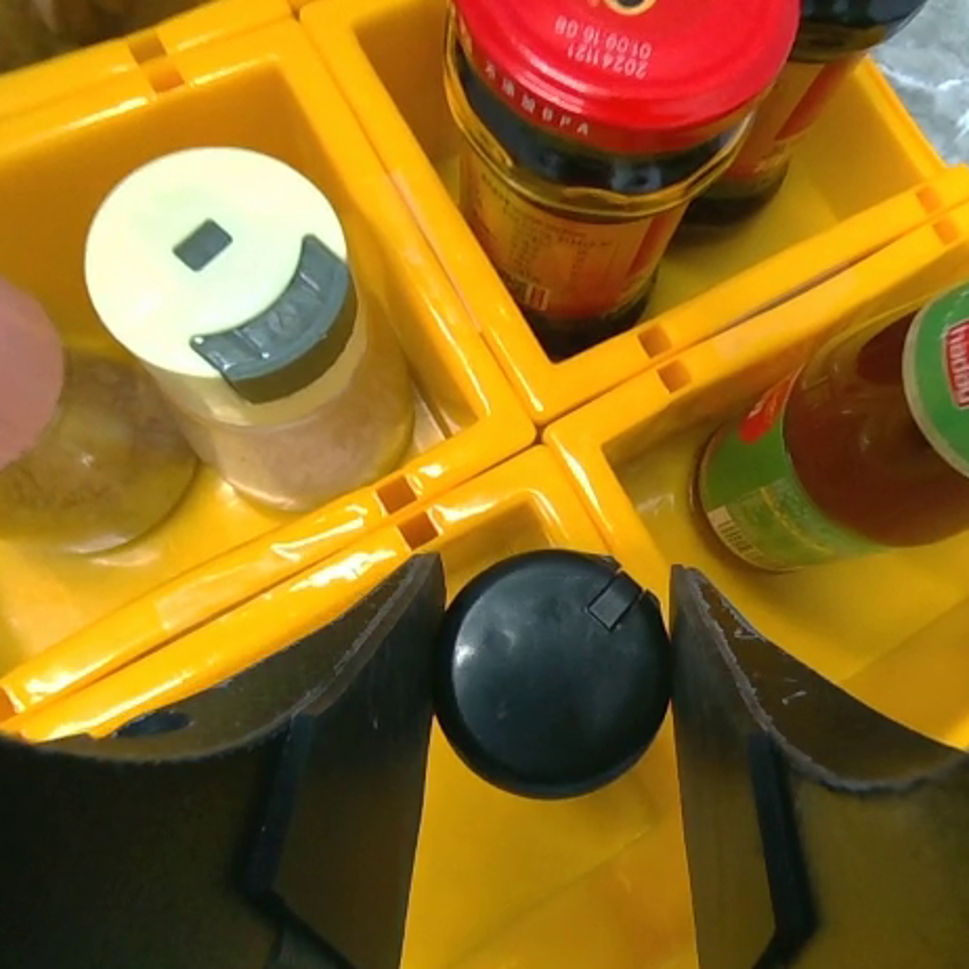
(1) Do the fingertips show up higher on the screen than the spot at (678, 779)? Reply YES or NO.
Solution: YES.
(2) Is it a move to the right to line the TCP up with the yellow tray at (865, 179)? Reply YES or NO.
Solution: YES.
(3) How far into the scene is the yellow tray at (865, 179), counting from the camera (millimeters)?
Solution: Approximately 278 mm.
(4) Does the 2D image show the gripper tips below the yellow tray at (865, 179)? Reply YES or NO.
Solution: YES.
